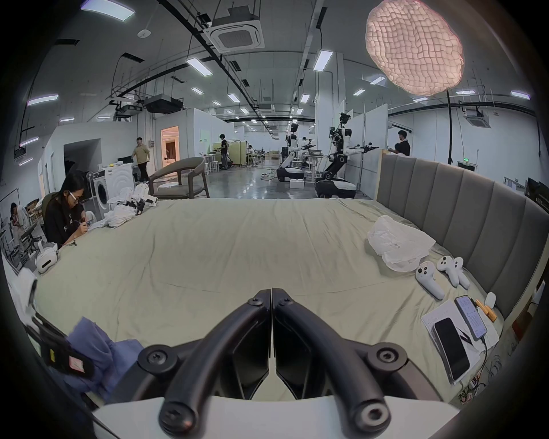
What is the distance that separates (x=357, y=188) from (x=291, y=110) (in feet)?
17.987

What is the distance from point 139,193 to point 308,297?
114.5 cm

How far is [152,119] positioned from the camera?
16.694 feet

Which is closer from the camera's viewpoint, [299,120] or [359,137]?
[359,137]

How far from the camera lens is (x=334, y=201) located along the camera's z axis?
101.0cm

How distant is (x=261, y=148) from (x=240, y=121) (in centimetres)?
172.2

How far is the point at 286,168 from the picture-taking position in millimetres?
3977

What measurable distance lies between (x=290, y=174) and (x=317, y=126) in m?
2.773

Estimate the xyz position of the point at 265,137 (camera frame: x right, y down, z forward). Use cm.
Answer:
(-41.4, -379.7, 686.1)

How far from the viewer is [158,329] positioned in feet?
0.723

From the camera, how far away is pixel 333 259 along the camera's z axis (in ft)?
1.509

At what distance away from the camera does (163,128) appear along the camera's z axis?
545.4 centimetres

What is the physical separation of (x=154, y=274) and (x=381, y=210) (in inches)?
43.47

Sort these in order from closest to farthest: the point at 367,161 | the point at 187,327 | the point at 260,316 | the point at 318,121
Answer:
1. the point at 260,316
2. the point at 187,327
3. the point at 367,161
4. the point at 318,121

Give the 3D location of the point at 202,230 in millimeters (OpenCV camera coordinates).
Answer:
(-299, 42, 624)

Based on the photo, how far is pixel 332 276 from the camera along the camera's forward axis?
39.6 cm

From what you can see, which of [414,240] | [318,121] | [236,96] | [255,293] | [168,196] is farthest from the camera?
[236,96]

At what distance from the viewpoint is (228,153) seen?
6820 millimetres

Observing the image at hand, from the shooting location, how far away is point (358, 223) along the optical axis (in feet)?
2.271

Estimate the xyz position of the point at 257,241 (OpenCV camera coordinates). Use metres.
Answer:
(-0.058, 0.076, 0.553)

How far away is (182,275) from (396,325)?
0.534m

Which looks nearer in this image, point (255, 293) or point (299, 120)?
point (255, 293)
